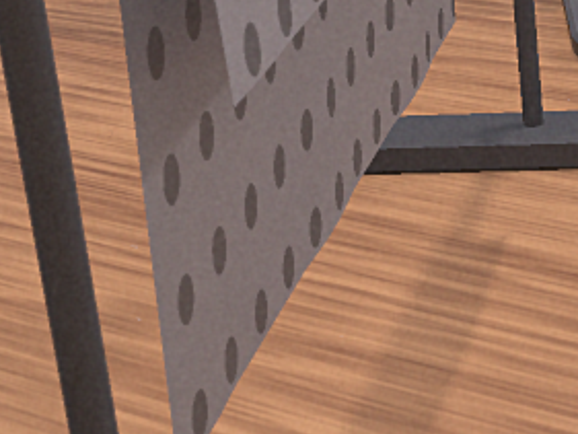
Q1. How far does point 449,297 lie from the point of view of this shot? Use centimetres.
A1. Point 449,297 is at a depth of 59.3 centimeters.

Q2. Pick the nearer of point 295,40 and point 480,130.
A2. Looking at point 295,40 and point 480,130, what sits nearer the lens is point 295,40.

Q3. I need to know which of point 537,95 and point 523,385 is farther from the camera.
A3. Of the pair point 537,95 and point 523,385, the one farther out is point 537,95.

Q4. Is point 33,204 more distant from the camera than 20 centimeters? Yes or no?
A4. Yes.

Q5. Camera-to-point 35,225 range? Use centimetres.
A5. As far as I can tell, point 35,225 is 28.5 centimeters from the camera.

